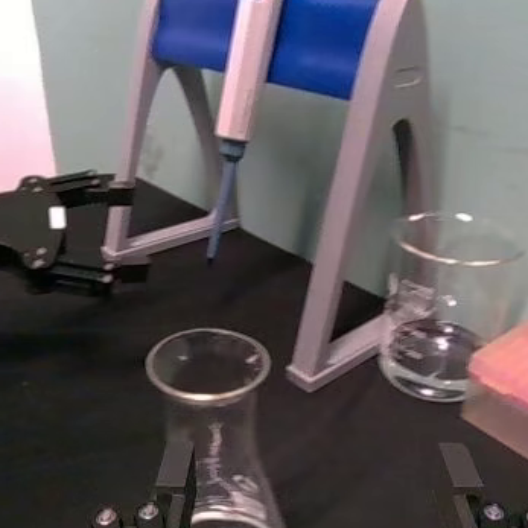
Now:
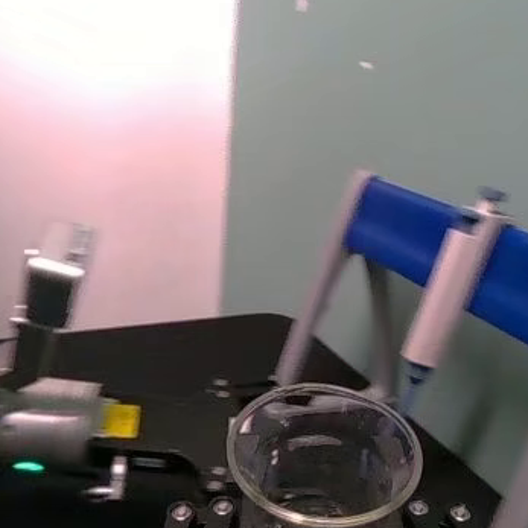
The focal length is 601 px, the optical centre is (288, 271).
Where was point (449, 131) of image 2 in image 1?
out of view
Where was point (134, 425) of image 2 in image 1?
out of view
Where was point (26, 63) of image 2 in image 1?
out of view
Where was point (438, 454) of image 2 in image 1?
[278, 256]
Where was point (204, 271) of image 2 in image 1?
[31, 152]
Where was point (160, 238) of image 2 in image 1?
out of view
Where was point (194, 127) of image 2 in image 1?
out of view
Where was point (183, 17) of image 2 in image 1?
out of view
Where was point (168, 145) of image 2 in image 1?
out of view
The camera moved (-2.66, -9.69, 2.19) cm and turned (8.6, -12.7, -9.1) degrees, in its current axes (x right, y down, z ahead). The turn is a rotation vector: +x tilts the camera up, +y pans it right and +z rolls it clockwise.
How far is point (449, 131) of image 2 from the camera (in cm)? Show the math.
Same point in image 1: out of view, so can't triangulate
Depth by eye ≈ 59.7 cm
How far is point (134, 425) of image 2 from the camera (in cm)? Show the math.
Same point in image 1: out of view, so can't triangulate
Depth by eye ≈ 38.5 cm
